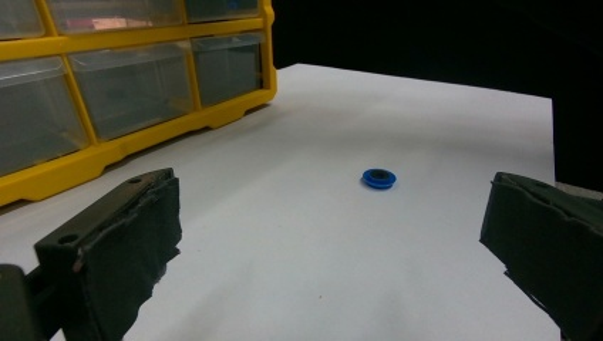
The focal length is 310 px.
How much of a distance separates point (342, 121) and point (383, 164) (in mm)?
119

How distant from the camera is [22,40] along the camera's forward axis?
0.227 meters

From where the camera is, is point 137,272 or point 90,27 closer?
point 137,272

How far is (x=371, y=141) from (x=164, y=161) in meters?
0.228

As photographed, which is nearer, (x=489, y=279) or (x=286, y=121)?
(x=489, y=279)

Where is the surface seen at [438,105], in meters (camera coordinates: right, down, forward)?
(0.208, -0.099, 0.466)

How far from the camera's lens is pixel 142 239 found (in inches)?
2.86

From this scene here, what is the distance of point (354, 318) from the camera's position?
164 millimetres

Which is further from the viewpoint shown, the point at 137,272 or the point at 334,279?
the point at 334,279

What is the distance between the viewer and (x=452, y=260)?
0.656 ft

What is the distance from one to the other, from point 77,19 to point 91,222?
27.3cm

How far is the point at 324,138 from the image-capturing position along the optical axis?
36.3cm

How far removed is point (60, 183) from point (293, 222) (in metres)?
0.207

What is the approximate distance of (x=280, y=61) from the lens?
2.733 feet

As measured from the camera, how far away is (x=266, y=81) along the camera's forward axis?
17.81 inches

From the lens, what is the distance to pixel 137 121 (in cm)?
32.0

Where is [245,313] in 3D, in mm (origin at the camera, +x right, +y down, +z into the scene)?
(-31, 77, 167)
